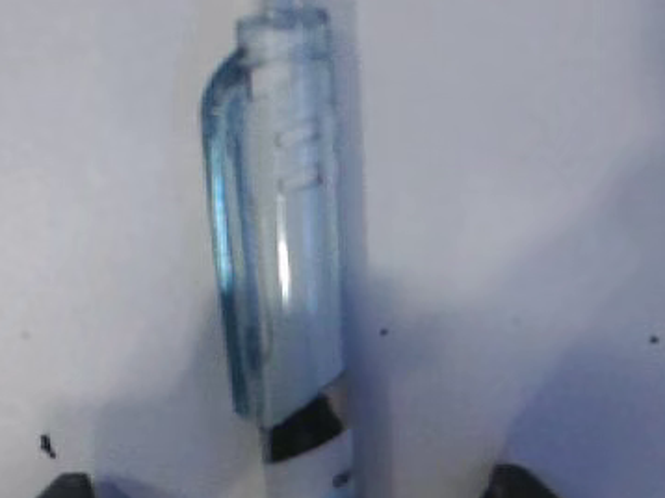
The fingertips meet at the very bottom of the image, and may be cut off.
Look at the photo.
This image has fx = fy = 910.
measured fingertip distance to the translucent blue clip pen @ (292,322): 2.5 cm.
